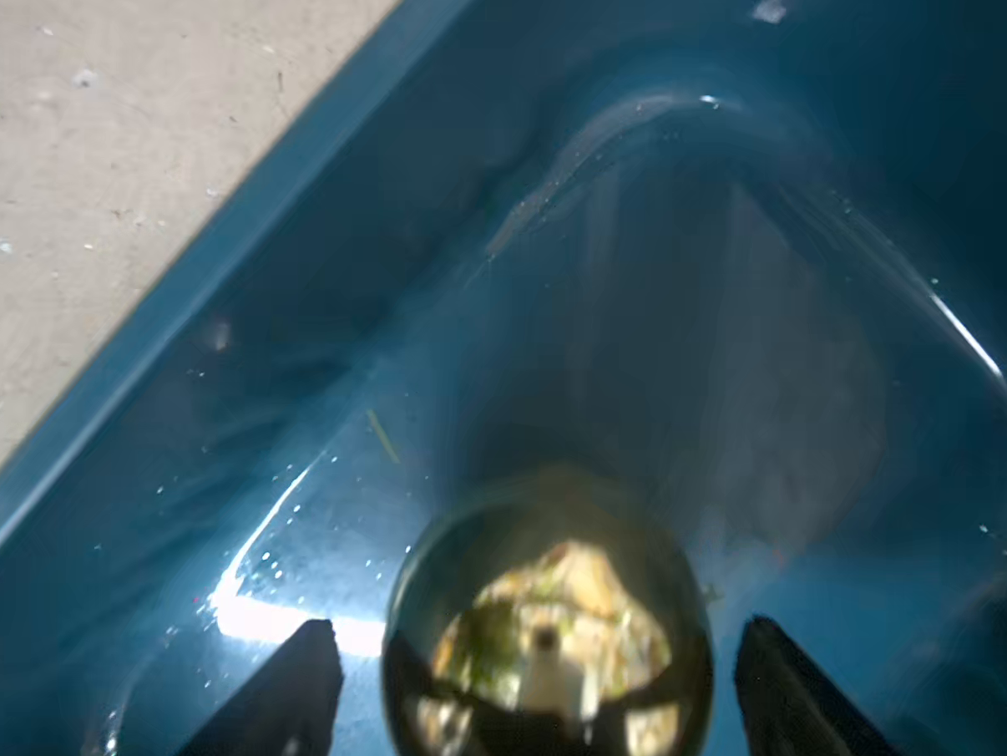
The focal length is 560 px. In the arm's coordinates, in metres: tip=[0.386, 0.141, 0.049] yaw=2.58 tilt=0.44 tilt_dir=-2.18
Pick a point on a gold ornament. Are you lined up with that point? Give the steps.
Gold ornament: at (549, 657)
Spot straight below the gripper: (539, 655)
Offset right in the picture ≈ 0.002 m
Offset up in the picture ≈ 0.006 m
Picture right, in the arm's axes = (cos(yaw), sin(yaw)) = (cos(2.58), sin(2.58)) = (-0.846, 0.533)
Picture up, in the arm's axes = (-sin(yaw), cos(yaw)) = (-0.533, -0.846)
Move = offset right × picture right + offset up × picture up = 0.002 × (-0.846, 0.533) + 0.006 × (-0.533, -0.846) = (-0.005, -0.004) m
Target = tip + move = (0.386, 0.141) + (-0.005, -0.004) = (0.381, 0.137) m
Distance to move = √((-0.005)² + (-0.004)²) = 0.006 m
Lined up (within 0.02 m)? 0.006 < 0.02, so yes
